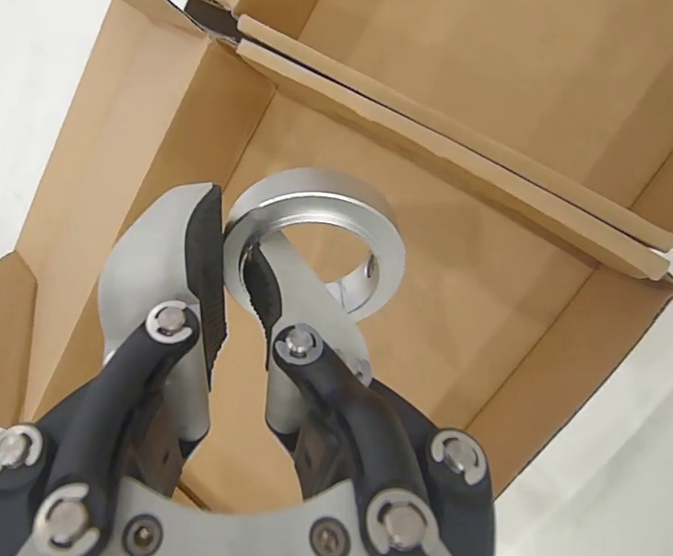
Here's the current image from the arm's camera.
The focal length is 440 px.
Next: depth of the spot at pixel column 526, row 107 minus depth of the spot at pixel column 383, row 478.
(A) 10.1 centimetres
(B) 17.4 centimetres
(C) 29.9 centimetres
(B)
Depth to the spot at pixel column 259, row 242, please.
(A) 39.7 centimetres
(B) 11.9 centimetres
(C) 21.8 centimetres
(B)
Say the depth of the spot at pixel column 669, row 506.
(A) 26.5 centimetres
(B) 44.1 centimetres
(A)
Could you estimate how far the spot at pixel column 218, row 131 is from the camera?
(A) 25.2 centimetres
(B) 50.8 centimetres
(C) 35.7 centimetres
(A)
